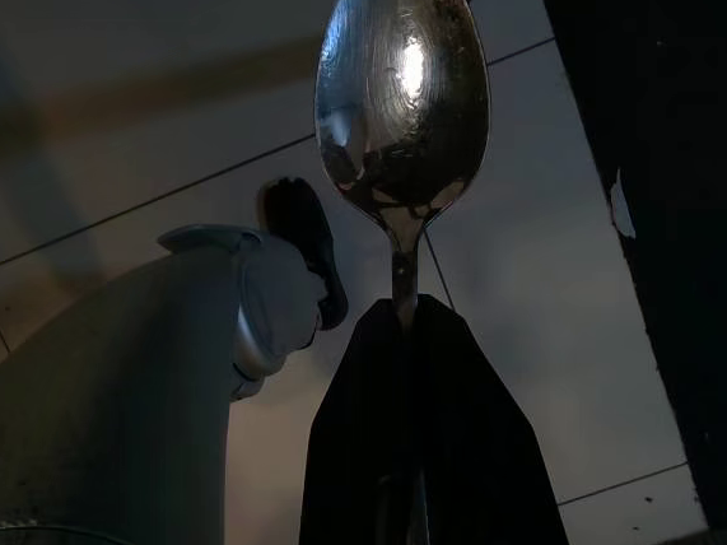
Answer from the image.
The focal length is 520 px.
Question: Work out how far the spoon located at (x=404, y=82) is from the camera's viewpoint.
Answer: 105 millimetres

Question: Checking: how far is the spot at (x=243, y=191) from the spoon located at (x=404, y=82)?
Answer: 553 millimetres

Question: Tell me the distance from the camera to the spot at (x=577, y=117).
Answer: 600 millimetres

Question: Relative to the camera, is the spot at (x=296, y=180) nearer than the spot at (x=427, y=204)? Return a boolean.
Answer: false

